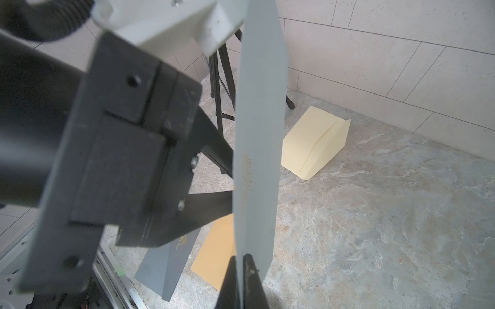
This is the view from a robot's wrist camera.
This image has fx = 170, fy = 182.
Is the envelope located at (315, 139)'s width bigger than 20 centimetres? Answer yes or no.
No.

Sanity check: how long is the envelope located at (315, 139) really? I need it in cm. No need to be exact.
I'd put the envelope located at (315, 139) at 22 centimetres.

how far away is the envelope located at (315, 139) from the camera in this shot
I need it in cm. No need to be exact.
Maybe 50 centimetres.

